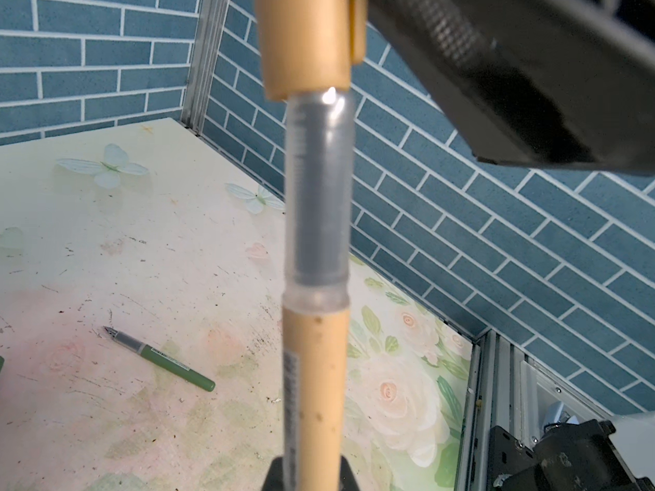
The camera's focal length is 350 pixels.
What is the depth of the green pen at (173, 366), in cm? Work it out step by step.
Real span ≈ 12.5 cm
Opposite edges: (105, 329), (214, 388)
Apparent span = √((214 − 105)² + (388 − 329)²) = 124 px
Distance from the camera = focal length × real span ÷ apparent span = 350 × 12.5 ÷ 124 = 35.3 cm
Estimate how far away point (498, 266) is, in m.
0.606
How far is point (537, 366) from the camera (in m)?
0.640
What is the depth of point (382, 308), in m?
0.570
